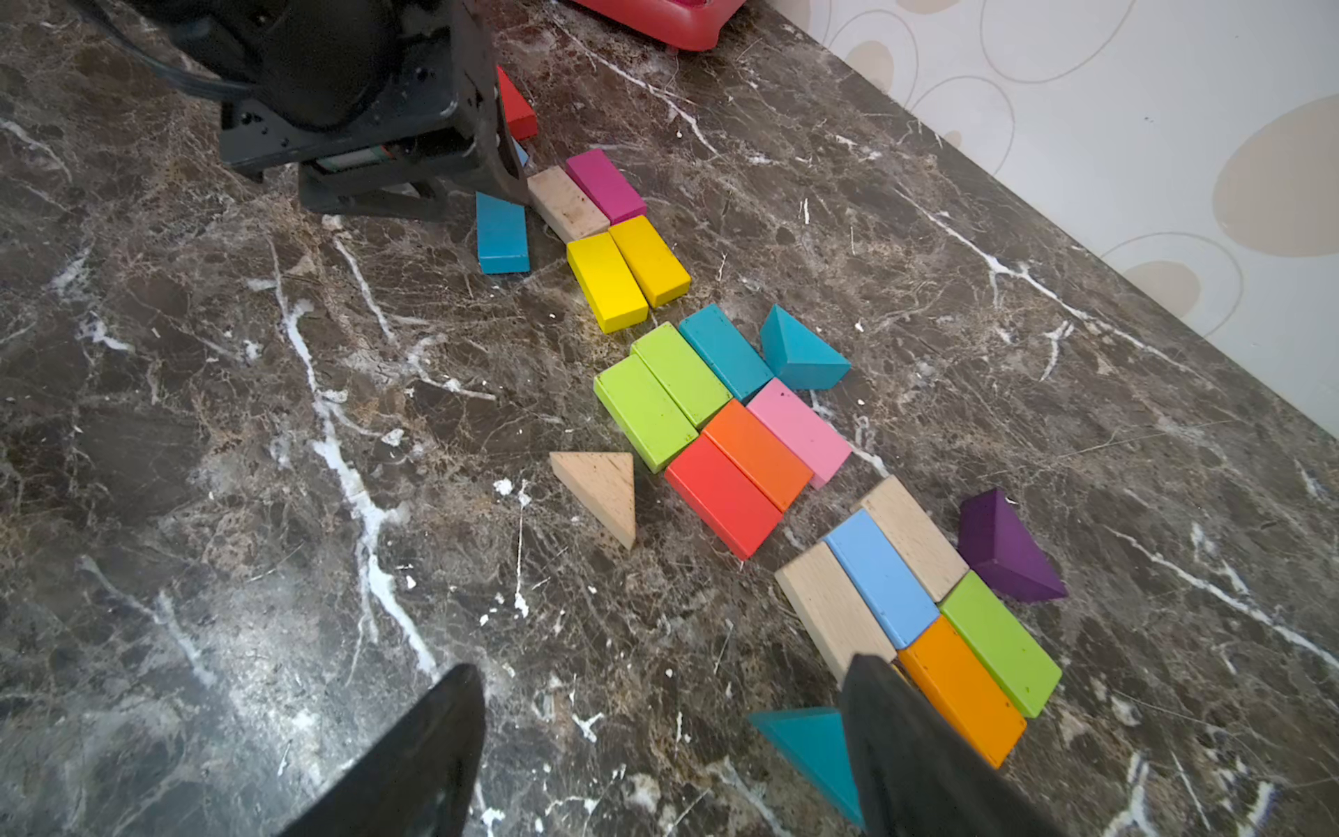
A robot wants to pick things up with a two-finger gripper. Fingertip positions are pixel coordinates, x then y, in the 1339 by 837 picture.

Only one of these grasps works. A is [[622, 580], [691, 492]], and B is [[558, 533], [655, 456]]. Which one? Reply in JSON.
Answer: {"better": "B", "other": "slips"}

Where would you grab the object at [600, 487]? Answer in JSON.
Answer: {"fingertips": [[573, 527], [642, 457]]}

